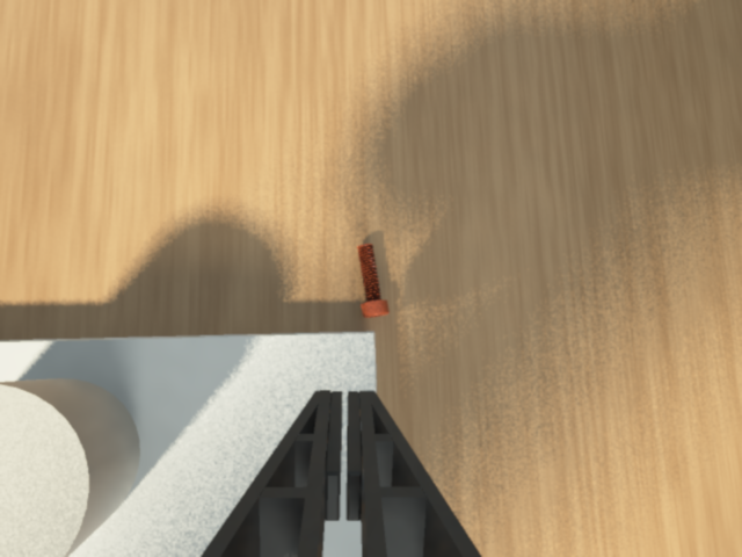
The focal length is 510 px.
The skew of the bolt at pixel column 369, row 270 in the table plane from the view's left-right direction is 81°.
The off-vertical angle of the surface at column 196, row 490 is 90°.
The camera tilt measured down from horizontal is 75°.
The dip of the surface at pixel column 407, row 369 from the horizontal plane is 0°.
